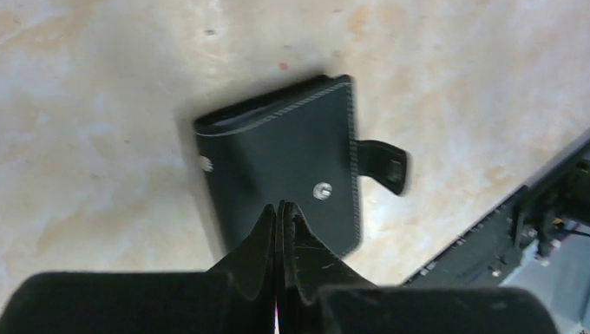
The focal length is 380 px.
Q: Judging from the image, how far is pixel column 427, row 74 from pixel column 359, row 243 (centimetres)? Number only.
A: 10.7
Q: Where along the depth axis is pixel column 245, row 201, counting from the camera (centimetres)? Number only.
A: 15.9
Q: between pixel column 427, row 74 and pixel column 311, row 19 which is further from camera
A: pixel column 427, row 74
